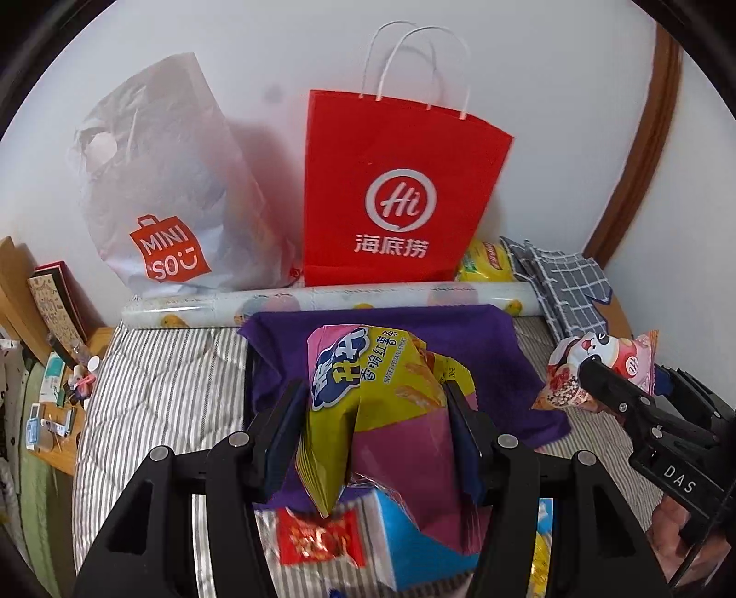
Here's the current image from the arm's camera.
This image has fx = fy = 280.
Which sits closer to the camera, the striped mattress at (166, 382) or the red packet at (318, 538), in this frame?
the red packet
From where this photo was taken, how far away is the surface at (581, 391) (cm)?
13.3 cm
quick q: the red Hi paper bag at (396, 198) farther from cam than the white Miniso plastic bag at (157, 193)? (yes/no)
yes
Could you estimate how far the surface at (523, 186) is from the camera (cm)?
43.8 cm
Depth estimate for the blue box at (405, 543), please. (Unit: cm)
15.1 cm
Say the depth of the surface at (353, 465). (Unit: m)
0.084 m
